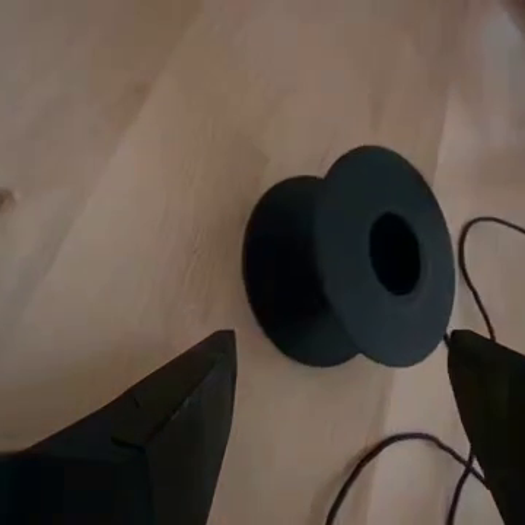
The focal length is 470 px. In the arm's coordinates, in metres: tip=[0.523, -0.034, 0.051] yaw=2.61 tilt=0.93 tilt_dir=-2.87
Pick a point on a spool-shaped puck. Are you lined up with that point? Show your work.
Spool-shaped puck: pixel (352, 255)
Going straight down, the gripper lands at: (234, 359)
Gap right in the picture ≈ 0.014 m
Gap up in the picture ≈ 0.027 m
Picture right, in the arm's axes = (cos(yaw), sin(yaw)) = (cos(2.61), sin(2.61)) = (-0.862, 0.507)
Picture up, in the arm's axes = (-sin(yaw), cos(yaw)) = (-0.507, -0.862)
Move = gap right × picture right + gap up × picture up = 0.014 × (-0.862, 0.507) + 0.027 × (-0.507, -0.862) = (-0.026, -0.016) m
Target = tip + move = (0.523, -0.034) + (-0.026, -0.016) = (0.497, -0.050) m
Length of the move = √((-0.026)² + (-0.016)²) = 0.031 m
Lined up (within 0.02 m)? 0.031 ≥ 0.02, so no
